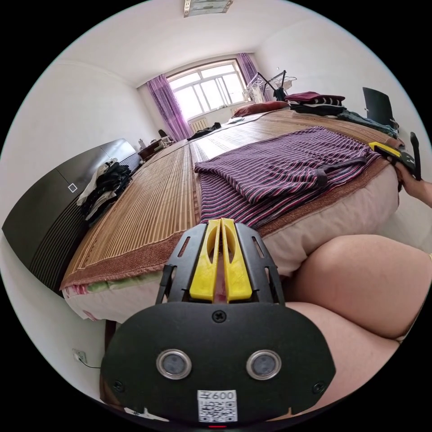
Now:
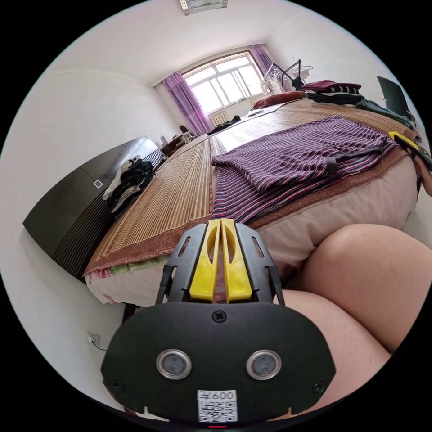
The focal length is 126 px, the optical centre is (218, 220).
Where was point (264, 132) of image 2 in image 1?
[247, 141]
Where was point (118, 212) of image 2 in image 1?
[92, 220]
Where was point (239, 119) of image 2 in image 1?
[219, 126]
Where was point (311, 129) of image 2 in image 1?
[294, 139]
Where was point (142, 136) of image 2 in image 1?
[120, 138]
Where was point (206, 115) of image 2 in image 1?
[186, 120]
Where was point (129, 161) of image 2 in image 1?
[106, 164]
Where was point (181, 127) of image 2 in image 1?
[160, 131]
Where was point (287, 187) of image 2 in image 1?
[279, 198]
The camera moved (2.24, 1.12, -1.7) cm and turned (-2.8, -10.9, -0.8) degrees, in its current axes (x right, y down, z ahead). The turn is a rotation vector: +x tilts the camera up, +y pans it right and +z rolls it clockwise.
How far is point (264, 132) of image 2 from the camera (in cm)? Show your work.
In image 1: (247, 141)
Lens distortion: too large to triangulate
Depth by eye ≈ 46.7 cm
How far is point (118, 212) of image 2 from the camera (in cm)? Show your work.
In image 1: (92, 220)
Lens distortion: too large to triangulate
Depth by eye ≈ 87.6 cm
